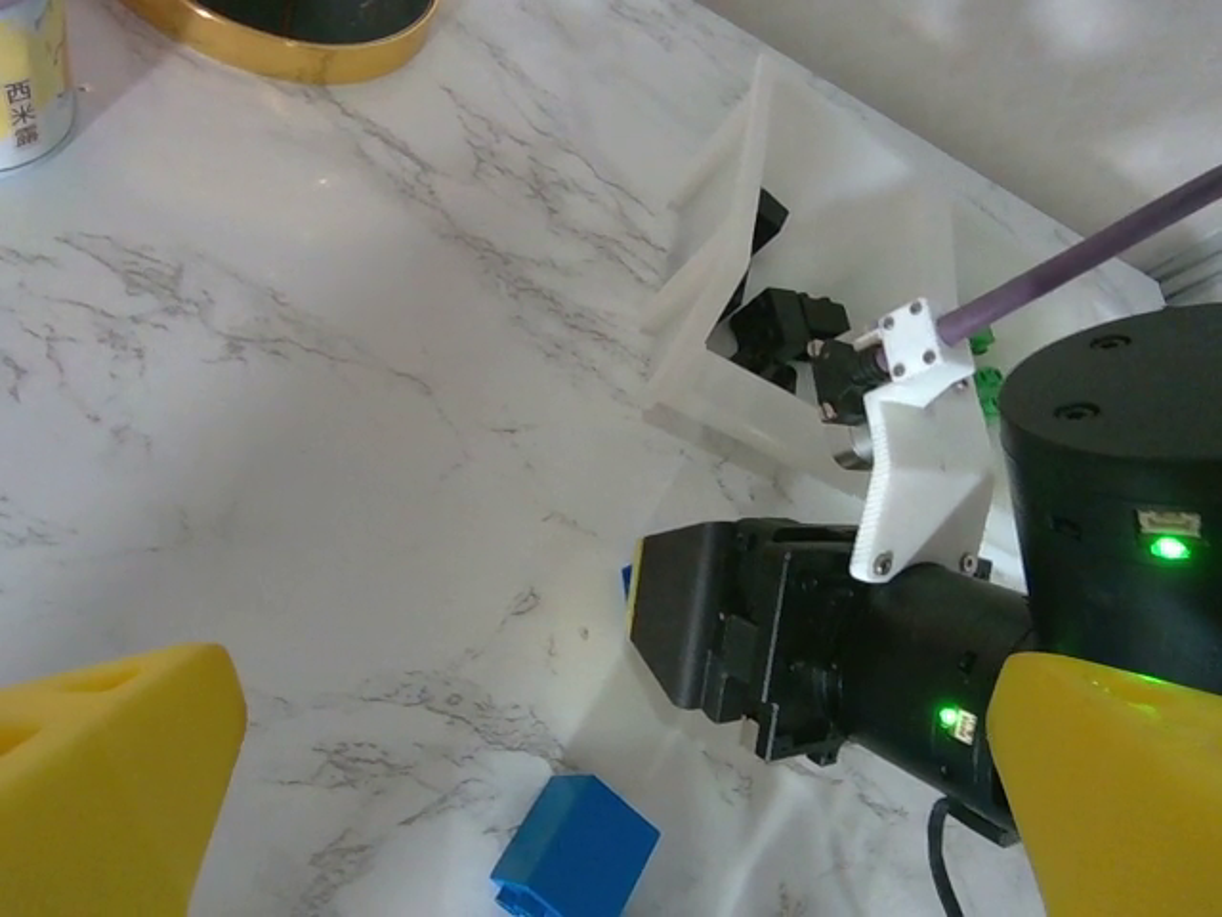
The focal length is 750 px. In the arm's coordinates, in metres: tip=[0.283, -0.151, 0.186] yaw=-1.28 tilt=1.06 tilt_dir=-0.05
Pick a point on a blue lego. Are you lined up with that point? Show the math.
Blue lego: at (575, 860)
Where the gripper would land, going straight down: (331, 758)
Offset right in the picture: about 0.070 m
Offset up in the picture: about -0.026 m
Picture right, in the arm's axes = (cos(yaw), sin(yaw)) = (cos(-1.28), sin(-1.28)) = (0.287, -0.958)
Picture up, in the arm's axes = (-sin(yaw), cos(yaw)) = (0.958, 0.287)
Move = offset right * picture right + offset up * picture up = 0.070 * (0.287, -0.958) + (-0.026) * (0.958, 0.287) = (-0.005, -0.075) m
Target = tip + move = (0.283, -0.151) + (-0.005, -0.075) = (0.278, -0.226) m
Length of the move = sqrt((-0.005)^2 + (-0.075)^2) = 0.075 m
Lined up (within 0.02 m)? 0.075 >= 0.02, so no
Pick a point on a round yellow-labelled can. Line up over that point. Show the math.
Round yellow-labelled can: at (35, 81)
Where the gripper would land, going straight down: (331, 758)
Offset right in the picture: about -0.129 m
Offset up in the picture: about 0.188 m
Picture right, in the arm's axes = (cos(yaw), sin(yaw)) = (cos(-1.28), sin(-1.28)) = (0.287, -0.958)
Picture up, in the arm's axes = (-sin(yaw), cos(yaw)) = (0.958, 0.287)
Move = offset right * picture right + offset up * picture up = -0.129 * (0.287, -0.958) + 0.188 * (0.958, 0.287) = (0.143, 0.178) m
Target = tip + move = (0.283, -0.151) + (0.143, 0.178) = (0.426, 0.027) m
Length of the move = sqrt(0.143^2 + 0.178^2) = 0.228 m
Lined up to begin with (within 0.02 m)? 0.228 >= 0.02, so no
